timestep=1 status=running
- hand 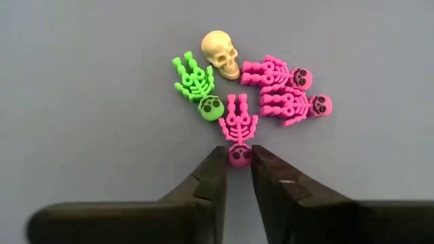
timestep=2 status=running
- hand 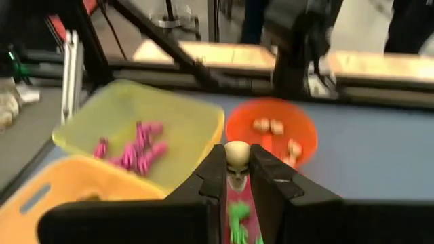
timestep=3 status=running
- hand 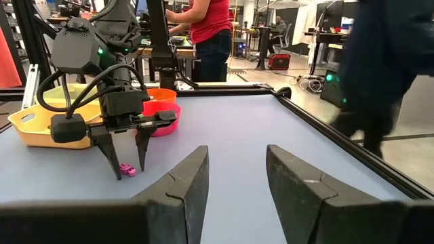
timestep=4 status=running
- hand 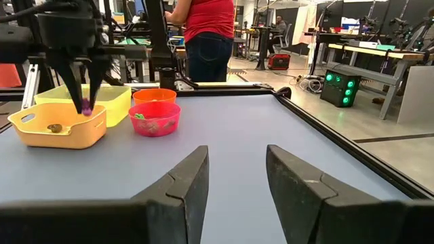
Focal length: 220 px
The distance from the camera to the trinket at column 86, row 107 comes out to 32cm.
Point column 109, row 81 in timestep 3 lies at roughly 34cm from the camera.
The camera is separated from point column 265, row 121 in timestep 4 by 58cm.
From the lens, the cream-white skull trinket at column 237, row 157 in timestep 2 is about 10cm away.
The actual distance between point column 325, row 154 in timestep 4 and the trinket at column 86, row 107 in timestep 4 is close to 43cm.
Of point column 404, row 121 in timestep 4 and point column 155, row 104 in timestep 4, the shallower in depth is point column 155, row 104 in timestep 4.
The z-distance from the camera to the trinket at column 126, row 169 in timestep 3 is 36cm.
